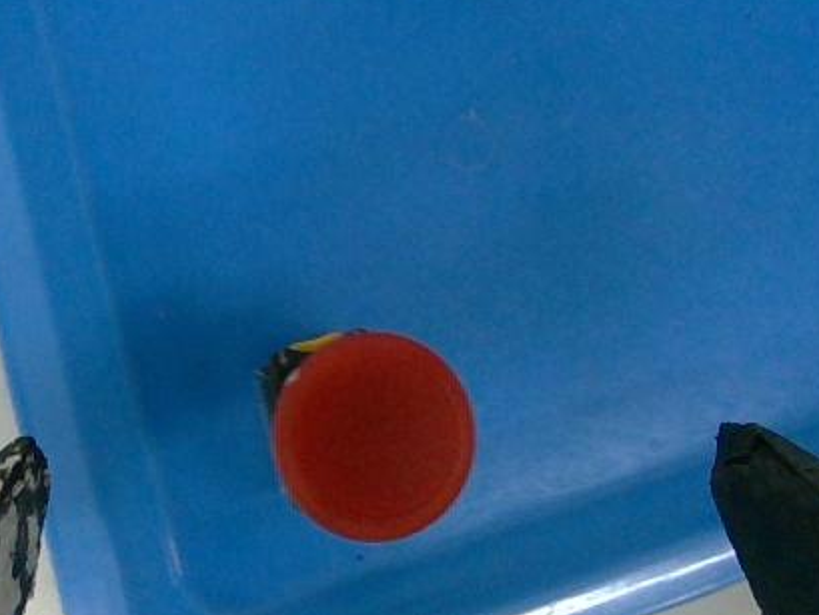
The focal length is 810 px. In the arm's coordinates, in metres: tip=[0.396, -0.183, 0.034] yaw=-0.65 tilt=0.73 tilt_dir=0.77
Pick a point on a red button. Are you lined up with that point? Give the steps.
Red button: at (371, 433)
Spot straight below the gripper: (333, 458)
Gap right in the image ≈ 0.007 m
Gap up in the image ≈ 0.004 m
Image right, in the arm's axes = (cos(yaw), sin(yaw)) = (cos(-0.65), sin(-0.65)) = (0.796, -0.605)
Image up, in the arm's axes = (-sin(yaw), cos(yaw)) = (0.605, 0.796)
Move = gap right * image right + gap up * image up = 0.007 * (0.796, -0.605) + 0.004 * (0.605, 0.796) = (0.008, -0.001) m
New position = tip + move = (0.396, -0.183) + (0.008, -0.001) = (0.404, -0.184) m
Distance to move = sqrt(0.008^2 + (-0.001)^2) = 0.008 m
Lined up (within 0.02 m)? 0.008 < 0.02, so yes
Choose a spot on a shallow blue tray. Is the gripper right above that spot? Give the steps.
Shallow blue tray: at (41, 383)
Spot straight below the gripper: (333, 458)
Gap right in the image ≈ -0.062 m
Gap up in the image ≈ 0.018 m
Image right, in the arm's axes = (cos(yaw), sin(yaw)) = (cos(-0.65), sin(-0.65)) = (0.796, -0.605)
Image up, in the arm's axes = (-sin(yaw), cos(yaw)) = (0.605, 0.796)
Move = gap right * image right + gap up * image up = -0.062 * (0.796, -0.605) + 0.018 * (0.605, 0.796) = (-0.038, 0.052) m
New position = tip + move = (0.396, -0.183) + (-0.038, 0.052) = (0.358, -0.131) m
Distance to move = sqrt((-0.038)^2 + 0.052^2) = 0.064 m
Lined up (within 0.02 m)? 0.064 >= 0.02, so no
